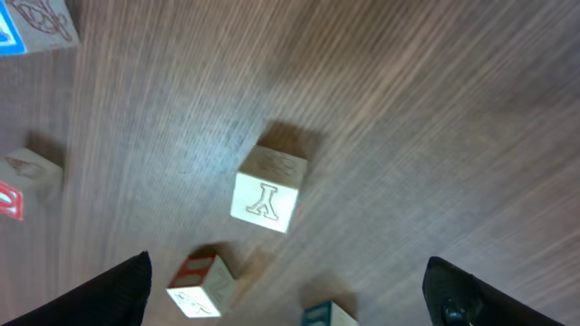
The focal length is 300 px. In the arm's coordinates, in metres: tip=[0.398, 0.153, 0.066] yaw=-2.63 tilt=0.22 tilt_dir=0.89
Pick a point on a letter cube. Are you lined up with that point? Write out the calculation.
Letter cube: at (268, 193)
Spot straight below the gripper: (316, 159)
Gap right in the picture: about -0.019 m
Gap up in the picture: about -0.005 m
Picture right, in the arm's axes = (cos(yaw), sin(yaw)) = (cos(-2.63), sin(-2.63)) = (-0.872, -0.490)
Picture up, in the arm's axes = (-sin(yaw), cos(yaw)) = (0.490, -0.872)
Move = gap right * picture right + gap up * picture up = -0.019 * (-0.872, -0.490) + (-0.005) * (0.490, -0.872) = (0.014, 0.014) m
New position = tip + move = (0.398, 0.153) + (0.014, 0.014) = (0.412, 0.167) m
Length of the move = sqrt(0.014^2 + 0.014^2) = 0.01980 m
Lined up (within 0.02 m)? 0.01980 < 0.02, so yes
